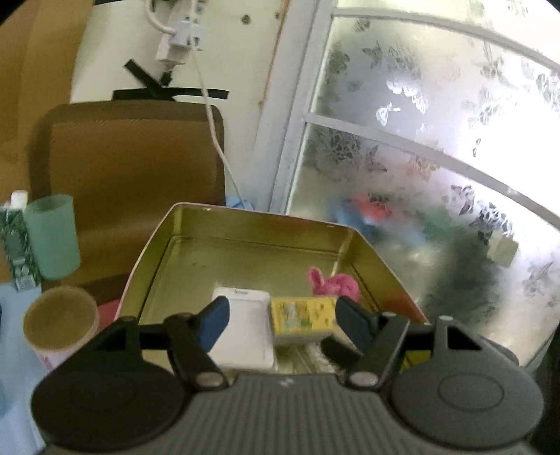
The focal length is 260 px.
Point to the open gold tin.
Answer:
[195,245]

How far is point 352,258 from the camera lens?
1.407 ft

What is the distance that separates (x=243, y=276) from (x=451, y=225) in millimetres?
370

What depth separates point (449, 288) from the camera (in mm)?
421

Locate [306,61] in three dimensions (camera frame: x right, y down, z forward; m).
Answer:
(0.043, -0.397, 0.487)

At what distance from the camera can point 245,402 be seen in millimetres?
49

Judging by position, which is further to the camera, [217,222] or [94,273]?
[217,222]

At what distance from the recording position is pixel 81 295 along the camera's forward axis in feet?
0.618

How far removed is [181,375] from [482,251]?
0.486 meters

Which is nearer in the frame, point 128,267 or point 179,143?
point 128,267

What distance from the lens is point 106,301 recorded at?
26.2cm

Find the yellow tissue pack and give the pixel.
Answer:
(302, 320)

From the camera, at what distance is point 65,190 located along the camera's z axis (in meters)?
0.278

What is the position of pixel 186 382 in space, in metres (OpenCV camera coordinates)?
(-0.026, 0.037, 0.056)

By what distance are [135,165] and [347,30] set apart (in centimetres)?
50.8

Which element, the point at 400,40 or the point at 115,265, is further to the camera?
the point at 400,40

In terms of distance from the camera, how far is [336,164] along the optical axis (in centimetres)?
53.2

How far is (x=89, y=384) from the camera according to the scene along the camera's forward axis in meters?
0.044

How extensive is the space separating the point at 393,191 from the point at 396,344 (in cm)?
44.6
